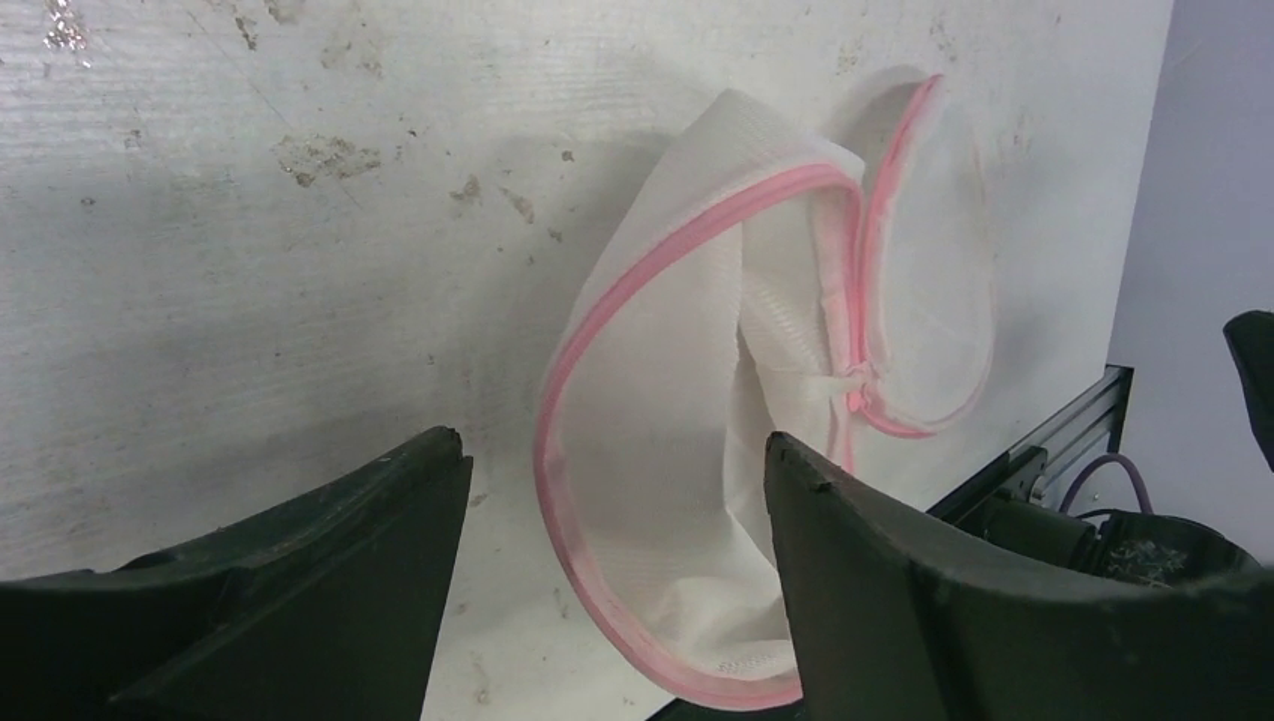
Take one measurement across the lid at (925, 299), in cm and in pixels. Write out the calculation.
True size ~ 14.8 cm
Edges: (918, 434), (937, 77)
Size in pixels = sqrt((937 - 918)**2 + (434 - 77)**2) = 358 px
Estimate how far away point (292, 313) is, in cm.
14.9
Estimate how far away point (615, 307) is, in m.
0.13
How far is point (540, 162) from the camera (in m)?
0.18
